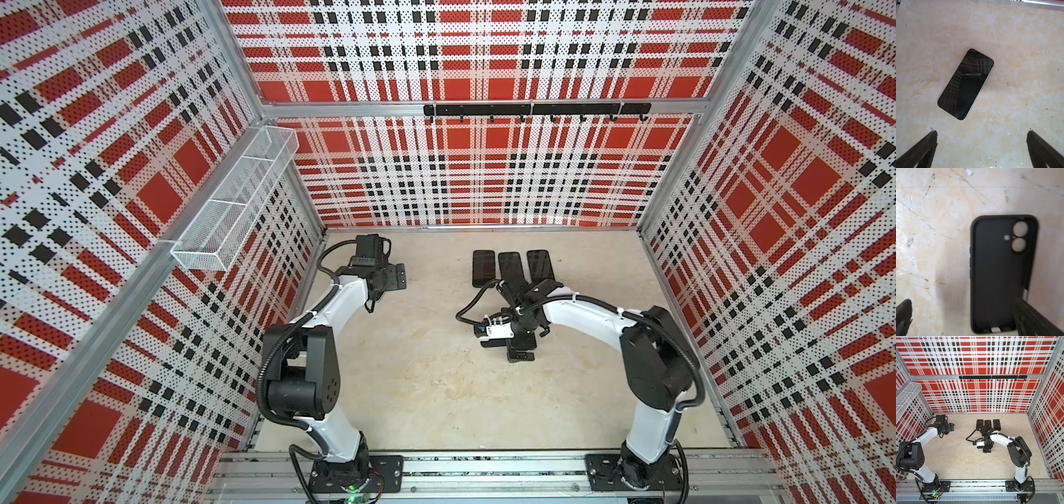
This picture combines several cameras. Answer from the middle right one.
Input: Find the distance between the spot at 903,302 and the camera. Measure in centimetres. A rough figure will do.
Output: 8
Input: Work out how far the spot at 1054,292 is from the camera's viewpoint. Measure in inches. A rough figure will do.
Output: 7
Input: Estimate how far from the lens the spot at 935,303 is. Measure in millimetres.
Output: 134
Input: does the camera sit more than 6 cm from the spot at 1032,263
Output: yes
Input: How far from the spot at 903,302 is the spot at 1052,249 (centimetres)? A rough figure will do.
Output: 17
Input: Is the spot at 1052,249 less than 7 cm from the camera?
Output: no
